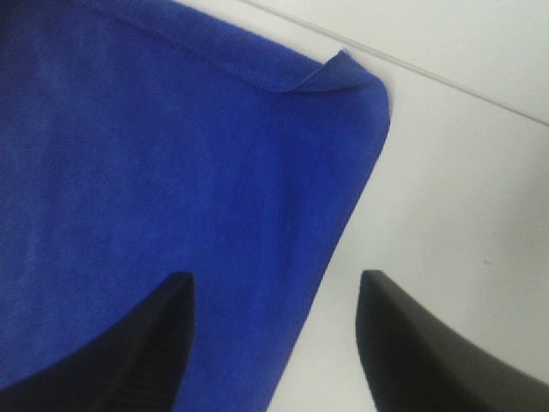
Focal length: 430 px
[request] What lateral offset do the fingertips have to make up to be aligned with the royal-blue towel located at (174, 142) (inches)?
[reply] 2.4 in to the left
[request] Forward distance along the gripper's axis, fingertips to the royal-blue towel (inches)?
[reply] 6.9 in
